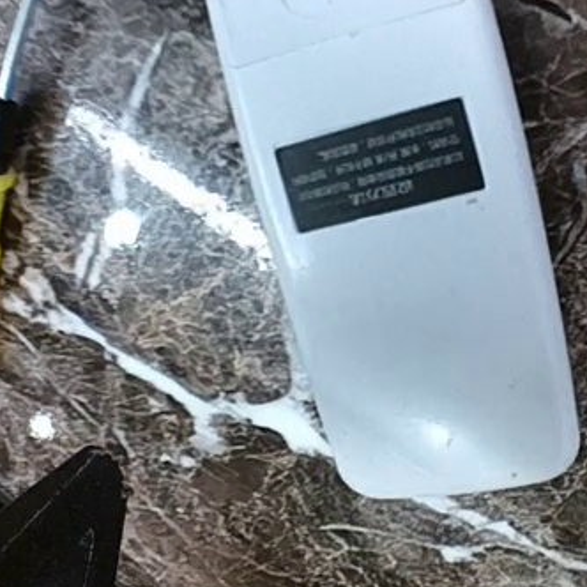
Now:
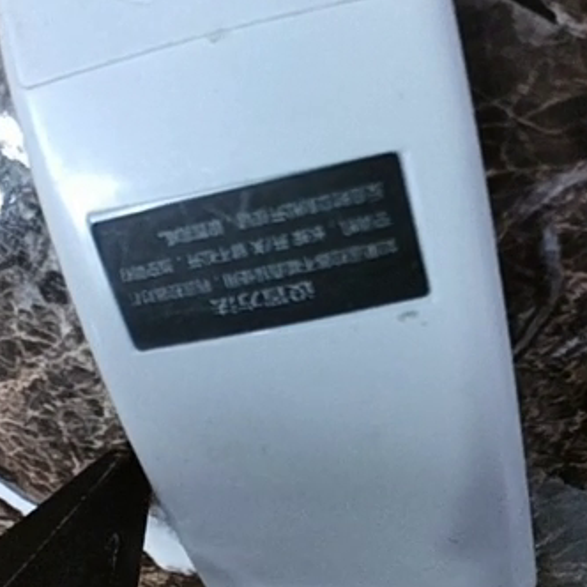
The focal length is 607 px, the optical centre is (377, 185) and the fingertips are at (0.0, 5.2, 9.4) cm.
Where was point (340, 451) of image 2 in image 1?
[430, 303]
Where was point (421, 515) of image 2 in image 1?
[487, 361]
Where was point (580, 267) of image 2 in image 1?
out of view
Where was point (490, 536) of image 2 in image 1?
[539, 387]
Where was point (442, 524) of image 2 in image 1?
[503, 371]
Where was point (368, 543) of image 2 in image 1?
[450, 385]
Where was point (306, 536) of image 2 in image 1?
[406, 376]
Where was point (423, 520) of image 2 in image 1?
[488, 366]
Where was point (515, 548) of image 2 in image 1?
[559, 403]
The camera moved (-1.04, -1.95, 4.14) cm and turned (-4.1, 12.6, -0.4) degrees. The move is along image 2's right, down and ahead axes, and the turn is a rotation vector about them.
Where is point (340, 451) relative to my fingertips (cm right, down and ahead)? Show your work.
Match in image 1: (430, 303)
Lens distortion: too large to triangulate
Depth by eye ≈ 7.2 cm
Right of the camera ≈ -0.5 cm
Down from the camera ≈ 3.4 cm
From the fingertips = (right, down, depth) - fingertips = (-0.5, 3.4, 7.2) - (0.0, 5.2, 9.4) = (-0.5, -1.8, -2.2) cm
Would closing now pinch that exact spot? no
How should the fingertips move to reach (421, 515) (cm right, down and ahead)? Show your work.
Match in image 1: (487, 361)
Lens distortion: too large to triangulate
Depth by eye ≈ 7.4 cm
Right of the camera ≈ 0.6 cm
Down from the camera ≈ 4.5 cm
From the fingertips = (right, down, depth) - fingertips = (0.6, 4.5, 7.4) - (0.0, 5.2, 9.4) = (0.6, -0.7, -2.0) cm
Would closing now pinch that exact spot? maybe
